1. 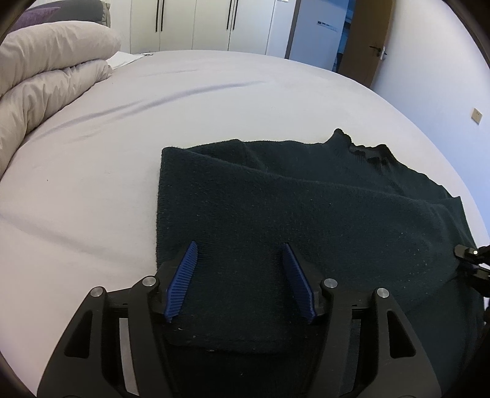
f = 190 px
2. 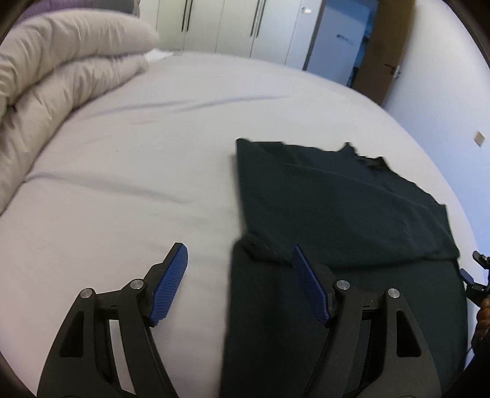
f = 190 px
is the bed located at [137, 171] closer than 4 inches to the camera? no
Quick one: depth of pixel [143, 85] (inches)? 18.8 inches
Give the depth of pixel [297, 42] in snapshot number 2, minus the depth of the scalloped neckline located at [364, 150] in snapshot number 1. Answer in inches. 63.7 inches
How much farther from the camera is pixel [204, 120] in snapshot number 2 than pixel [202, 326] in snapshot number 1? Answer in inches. 10.0 inches
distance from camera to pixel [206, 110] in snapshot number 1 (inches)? 11.4 inches
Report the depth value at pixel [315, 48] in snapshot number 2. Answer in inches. 90.7 inches
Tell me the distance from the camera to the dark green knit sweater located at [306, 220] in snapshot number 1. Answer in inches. 5.8 inches
